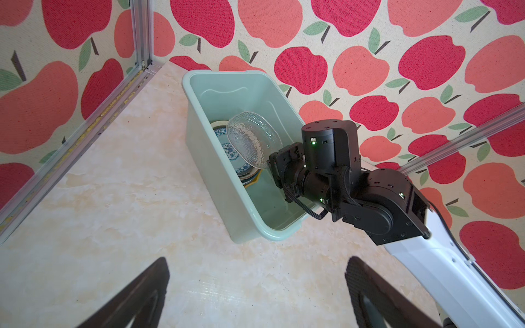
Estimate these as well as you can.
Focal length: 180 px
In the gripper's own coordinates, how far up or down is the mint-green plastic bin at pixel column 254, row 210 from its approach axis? down: 10.7 cm
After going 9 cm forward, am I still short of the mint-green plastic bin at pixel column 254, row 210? yes
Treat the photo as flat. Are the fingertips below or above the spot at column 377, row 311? above
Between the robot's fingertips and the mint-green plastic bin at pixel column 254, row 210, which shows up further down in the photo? the robot's fingertips
